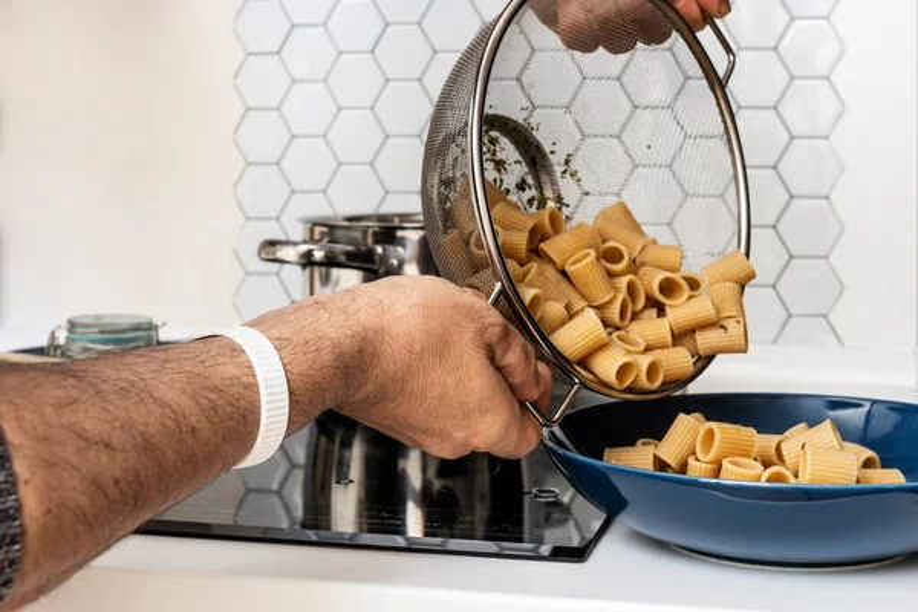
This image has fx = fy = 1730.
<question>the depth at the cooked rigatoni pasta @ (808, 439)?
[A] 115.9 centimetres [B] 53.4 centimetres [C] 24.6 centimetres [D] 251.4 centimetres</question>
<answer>A</answer>
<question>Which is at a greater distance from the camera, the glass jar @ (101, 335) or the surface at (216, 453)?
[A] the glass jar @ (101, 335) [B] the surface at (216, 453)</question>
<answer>A</answer>
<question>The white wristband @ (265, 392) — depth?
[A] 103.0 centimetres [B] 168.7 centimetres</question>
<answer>A</answer>
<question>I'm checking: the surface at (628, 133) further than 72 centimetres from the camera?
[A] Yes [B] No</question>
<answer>A</answer>
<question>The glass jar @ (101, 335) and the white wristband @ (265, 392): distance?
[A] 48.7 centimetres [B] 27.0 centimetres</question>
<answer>A</answer>
